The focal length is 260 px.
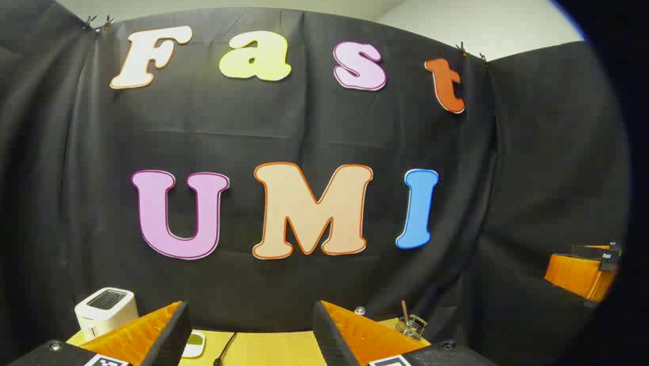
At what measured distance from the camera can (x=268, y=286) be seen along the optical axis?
68.5cm

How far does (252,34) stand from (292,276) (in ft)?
2.984

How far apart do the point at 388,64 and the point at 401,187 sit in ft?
1.655

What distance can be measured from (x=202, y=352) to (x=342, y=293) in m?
0.478

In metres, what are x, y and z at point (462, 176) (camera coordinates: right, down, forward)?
(0.500, -0.030, 0.812)

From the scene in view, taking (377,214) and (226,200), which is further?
(377,214)

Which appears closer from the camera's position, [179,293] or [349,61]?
[179,293]

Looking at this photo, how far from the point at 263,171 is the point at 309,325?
583mm

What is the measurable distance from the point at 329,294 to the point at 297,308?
0.111m

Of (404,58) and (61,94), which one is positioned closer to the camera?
(61,94)

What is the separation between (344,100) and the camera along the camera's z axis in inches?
30.50

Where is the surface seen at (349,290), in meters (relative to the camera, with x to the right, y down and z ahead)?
(0.099, 0.388, 0.758)

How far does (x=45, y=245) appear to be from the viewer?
414 millimetres

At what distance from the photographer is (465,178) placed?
2.640ft

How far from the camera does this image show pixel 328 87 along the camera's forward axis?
2.509ft

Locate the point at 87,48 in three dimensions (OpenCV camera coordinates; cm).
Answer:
(-88.1, -66.0, 53.9)

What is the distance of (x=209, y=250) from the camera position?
2.108 ft

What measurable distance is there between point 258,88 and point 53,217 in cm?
85.7

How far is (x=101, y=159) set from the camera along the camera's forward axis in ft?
1.862

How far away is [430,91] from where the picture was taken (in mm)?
859

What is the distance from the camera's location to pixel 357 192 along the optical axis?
0.754m
